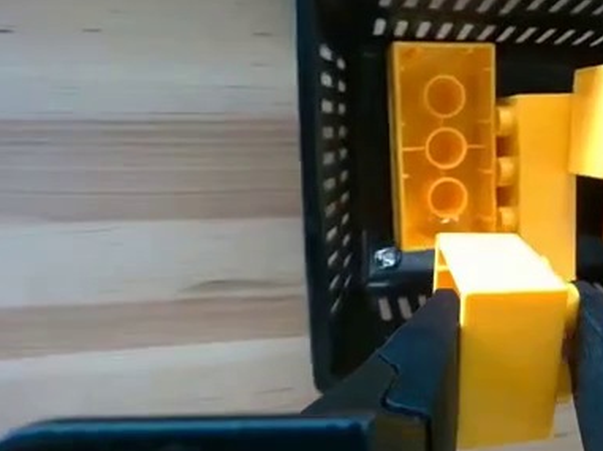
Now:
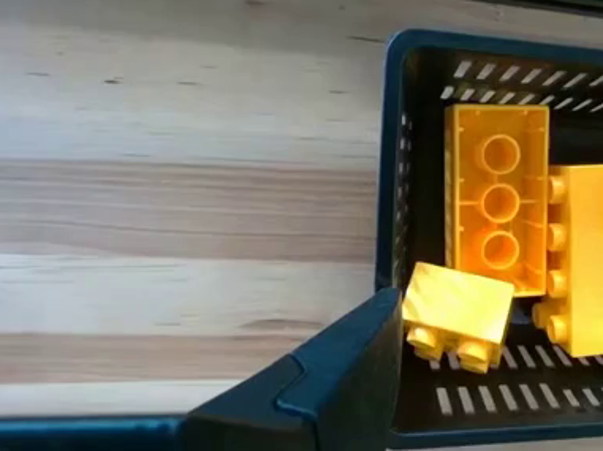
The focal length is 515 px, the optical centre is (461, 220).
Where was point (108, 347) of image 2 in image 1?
[41, 319]
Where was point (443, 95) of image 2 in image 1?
[376, 30]
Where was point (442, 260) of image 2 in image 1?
[389, 208]
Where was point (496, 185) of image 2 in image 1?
[441, 129]
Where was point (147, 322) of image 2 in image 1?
[81, 290]
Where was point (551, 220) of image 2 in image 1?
[499, 155]
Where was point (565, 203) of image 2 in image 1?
[513, 136]
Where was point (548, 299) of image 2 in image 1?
hidden
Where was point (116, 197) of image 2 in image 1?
[29, 159]
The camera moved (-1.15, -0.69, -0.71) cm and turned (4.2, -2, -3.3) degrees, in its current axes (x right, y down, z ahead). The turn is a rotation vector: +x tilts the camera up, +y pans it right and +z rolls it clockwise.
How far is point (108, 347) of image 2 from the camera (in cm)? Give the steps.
In image 1: (41, 319)
Lens distortion: too large to triangulate
Depth by eye ~ 17.3 cm
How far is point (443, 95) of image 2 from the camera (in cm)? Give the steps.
In image 1: (376, 30)
Lens distortion: small
Corrected for the turn = (376, 30) rotated by (-4.2, 2, 3.3) degrees = (406, 69)
Shift in x = 406 - 443 = -37 px
Pixels from centre = 406 - 461 = -55 px
Depth = (focal length * move right - pixels from centre * move ahead) / shift = (515 * (-1.15) - (-55) * (-0.71)) / (-37) = (-592.25 - 39.05) / (-37) = -631.3 / (-37) = 17.1 cm
